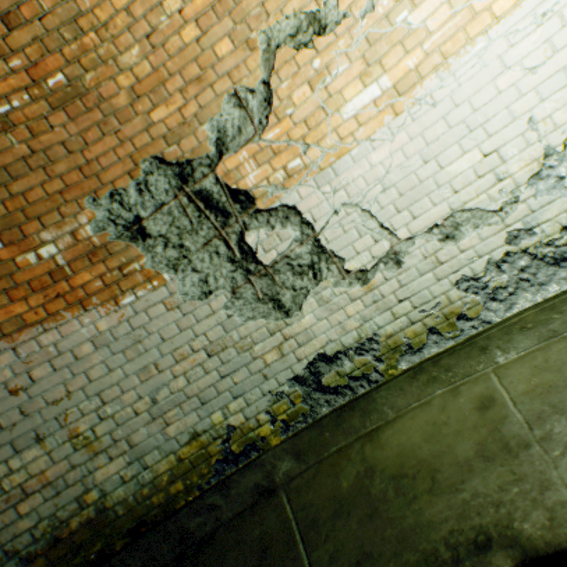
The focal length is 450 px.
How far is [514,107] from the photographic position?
272 centimetres

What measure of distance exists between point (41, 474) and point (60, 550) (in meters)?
0.52

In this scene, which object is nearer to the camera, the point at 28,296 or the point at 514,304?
the point at 514,304

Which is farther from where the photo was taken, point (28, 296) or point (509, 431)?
point (28, 296)

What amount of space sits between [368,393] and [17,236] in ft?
8.98

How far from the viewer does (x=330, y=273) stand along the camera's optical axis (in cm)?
332

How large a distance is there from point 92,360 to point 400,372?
2.25 m

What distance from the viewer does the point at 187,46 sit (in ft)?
10.9

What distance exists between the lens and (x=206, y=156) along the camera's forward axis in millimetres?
3461

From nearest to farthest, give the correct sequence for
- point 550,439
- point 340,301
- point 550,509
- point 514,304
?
point 550,509
point 550,439
point 514,304
point 340,301

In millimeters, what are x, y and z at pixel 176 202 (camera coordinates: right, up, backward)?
(-779, 583, -3489)

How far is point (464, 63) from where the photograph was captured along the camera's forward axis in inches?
111

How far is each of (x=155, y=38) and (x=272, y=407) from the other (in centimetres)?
273

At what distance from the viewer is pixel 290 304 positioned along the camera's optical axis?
3403mm

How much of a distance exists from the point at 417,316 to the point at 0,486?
9.86 ft

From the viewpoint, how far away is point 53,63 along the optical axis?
3.29 meters

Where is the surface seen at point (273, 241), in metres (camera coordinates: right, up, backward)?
(-0.06, 0.30, -3.41)

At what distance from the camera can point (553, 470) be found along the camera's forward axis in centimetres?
200

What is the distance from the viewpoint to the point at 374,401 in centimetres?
317

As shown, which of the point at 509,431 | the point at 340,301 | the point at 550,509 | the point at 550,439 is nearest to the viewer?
the point at 550,509

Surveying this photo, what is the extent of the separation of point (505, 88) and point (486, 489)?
7.75ft

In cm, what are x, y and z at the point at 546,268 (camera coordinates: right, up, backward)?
(173, 10, -278)
